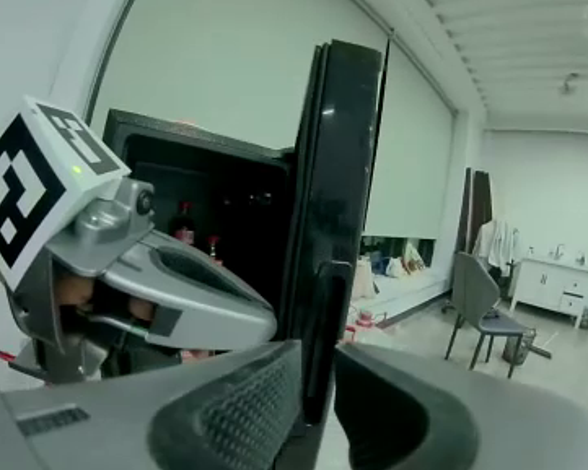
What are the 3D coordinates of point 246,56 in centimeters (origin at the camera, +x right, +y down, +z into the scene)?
(-26.1, -91.8, 108.6)

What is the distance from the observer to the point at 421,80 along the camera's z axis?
2.15 m

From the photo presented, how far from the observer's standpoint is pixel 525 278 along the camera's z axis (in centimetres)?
258.1

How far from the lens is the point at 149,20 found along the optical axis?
0.77 metres

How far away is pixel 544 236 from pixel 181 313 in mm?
4359

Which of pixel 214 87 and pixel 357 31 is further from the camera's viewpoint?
pixel 357 31

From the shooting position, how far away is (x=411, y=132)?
218.5 cm

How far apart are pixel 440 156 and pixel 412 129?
838 millimetres

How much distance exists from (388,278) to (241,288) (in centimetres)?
240.4

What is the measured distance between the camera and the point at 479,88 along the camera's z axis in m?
2.52

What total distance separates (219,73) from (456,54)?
272.9cm

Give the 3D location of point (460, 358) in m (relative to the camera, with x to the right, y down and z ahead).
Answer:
(1.271, 0.995, 1.582)

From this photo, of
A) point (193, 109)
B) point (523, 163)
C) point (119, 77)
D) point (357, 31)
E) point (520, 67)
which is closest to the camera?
point (119, 77)

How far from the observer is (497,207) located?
2.99 m

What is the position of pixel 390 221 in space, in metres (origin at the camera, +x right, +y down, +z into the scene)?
(0.908, -0.117, 2.218)

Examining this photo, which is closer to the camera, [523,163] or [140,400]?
[140,400]

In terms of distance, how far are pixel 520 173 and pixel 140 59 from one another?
14.966 ft

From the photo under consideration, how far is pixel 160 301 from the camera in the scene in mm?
120

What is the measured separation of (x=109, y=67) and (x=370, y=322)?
5.131 feet

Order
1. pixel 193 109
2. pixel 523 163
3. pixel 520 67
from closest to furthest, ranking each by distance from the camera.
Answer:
1. pixel 193 109
2. pixel 520 67
3. pixel 523 163

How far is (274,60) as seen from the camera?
1.19 metres

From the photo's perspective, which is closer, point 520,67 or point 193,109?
point 193,109

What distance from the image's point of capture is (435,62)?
1992 millimetres
